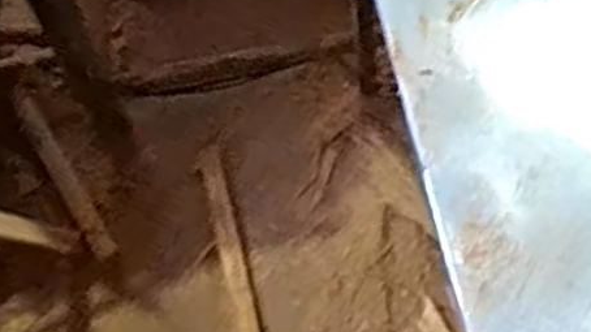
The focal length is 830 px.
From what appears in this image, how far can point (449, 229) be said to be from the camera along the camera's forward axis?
89.7cm

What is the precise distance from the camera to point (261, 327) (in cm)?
152.7

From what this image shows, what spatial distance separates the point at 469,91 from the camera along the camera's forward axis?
0.954 metres

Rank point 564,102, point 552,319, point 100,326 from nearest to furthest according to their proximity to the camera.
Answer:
point 552,319 → point 564,102 → point 100,326

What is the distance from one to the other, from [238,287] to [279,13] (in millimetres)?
800

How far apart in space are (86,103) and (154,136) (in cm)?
14.6

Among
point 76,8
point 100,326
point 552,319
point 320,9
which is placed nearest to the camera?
point 552,319

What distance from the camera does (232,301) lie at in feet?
5.079

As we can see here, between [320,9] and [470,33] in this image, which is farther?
[320,9]

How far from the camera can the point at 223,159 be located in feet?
5.499

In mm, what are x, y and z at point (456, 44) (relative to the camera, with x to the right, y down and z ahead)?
(198, -149, 1008)

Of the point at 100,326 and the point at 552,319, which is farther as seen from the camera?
the point at 100,326

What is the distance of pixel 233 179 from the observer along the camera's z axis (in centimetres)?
164.2

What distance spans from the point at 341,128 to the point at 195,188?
31.5 cm

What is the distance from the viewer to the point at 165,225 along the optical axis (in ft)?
5.234

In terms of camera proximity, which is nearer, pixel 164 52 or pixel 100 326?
pixel 100 326

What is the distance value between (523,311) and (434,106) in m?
0.259

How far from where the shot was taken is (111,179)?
5.392ft

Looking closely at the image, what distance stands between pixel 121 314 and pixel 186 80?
47.2 centimetres

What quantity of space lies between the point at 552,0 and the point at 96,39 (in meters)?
1.216

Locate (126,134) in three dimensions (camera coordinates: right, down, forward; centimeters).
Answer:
(-33.4, -6.3, 167.0)

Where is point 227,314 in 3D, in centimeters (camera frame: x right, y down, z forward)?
(-12.3, 26.8, 154.1)

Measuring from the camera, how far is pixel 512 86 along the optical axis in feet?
3.131
